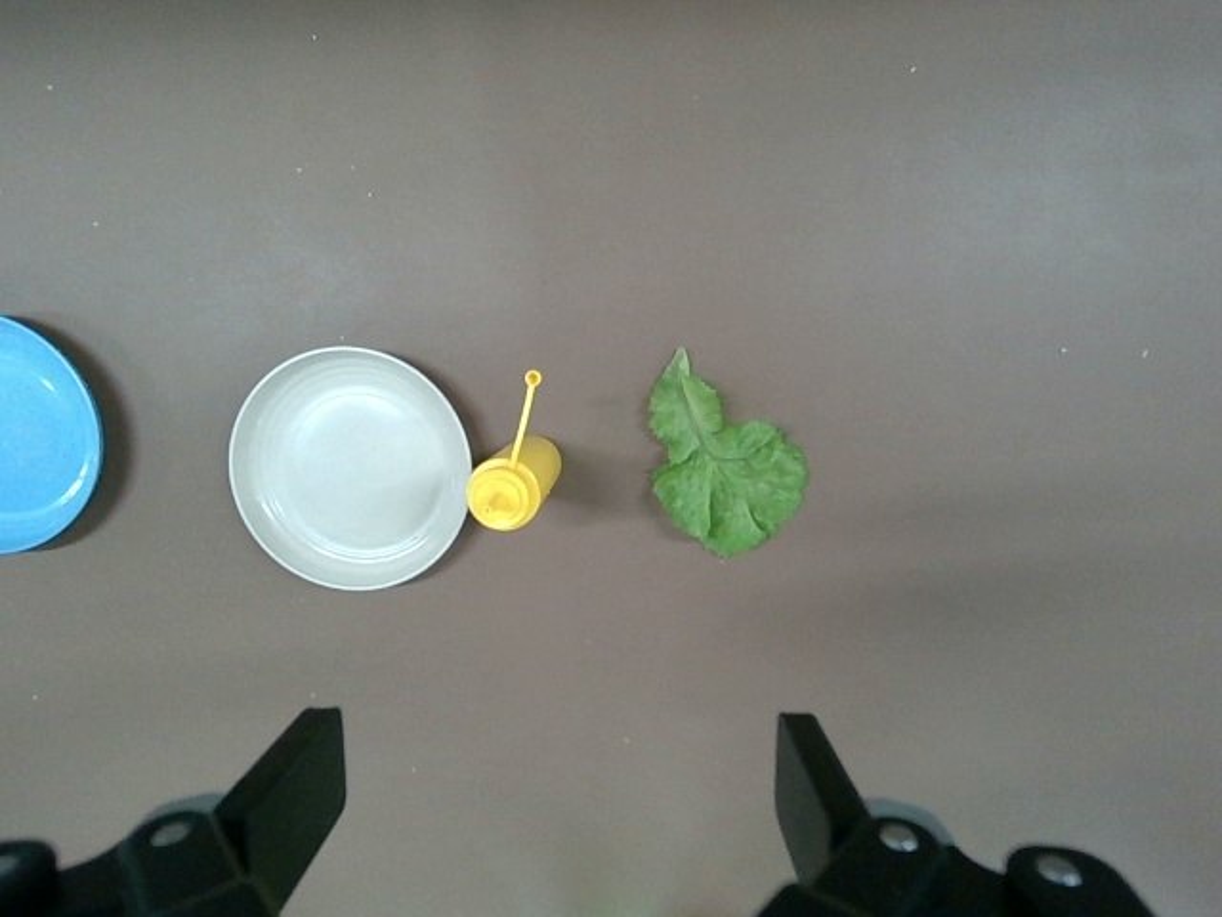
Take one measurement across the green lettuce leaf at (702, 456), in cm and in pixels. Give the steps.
True size ≈ 14.2 cm
Edges: (649, 411), (780, 522)
Size in pixels = √((780 − 649)² + (522 − 411)²) = 172 px
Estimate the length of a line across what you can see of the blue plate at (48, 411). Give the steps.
True size ≈ 15.9 cm
Edges: (50, 344), (50, 537)
Size in pixels = 537 − 344 = 193 px
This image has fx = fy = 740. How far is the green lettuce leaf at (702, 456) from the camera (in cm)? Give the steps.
Distance = focal length × true size ÷ size in pixels = 740 × 14.2 ÷ 172 = 61.1 cm
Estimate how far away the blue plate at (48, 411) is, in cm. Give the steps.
Distance = focal length × true size ÷ size in pixels = 740 × 15.9 ÷ 193 = 61.0 cm
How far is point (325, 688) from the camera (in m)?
0.65
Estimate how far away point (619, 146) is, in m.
0.57
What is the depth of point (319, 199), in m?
0.58
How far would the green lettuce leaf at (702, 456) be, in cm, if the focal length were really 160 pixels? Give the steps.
Distance = focal length × true size ÷ size in pixels = 160 × 14.2 ÷ 172 = 13.2 cm
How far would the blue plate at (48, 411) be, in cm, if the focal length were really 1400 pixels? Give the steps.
Distance = focal length × true size ÷ size in pixels = 1400 × 15.9 ÷ 193 = 115.3 cm
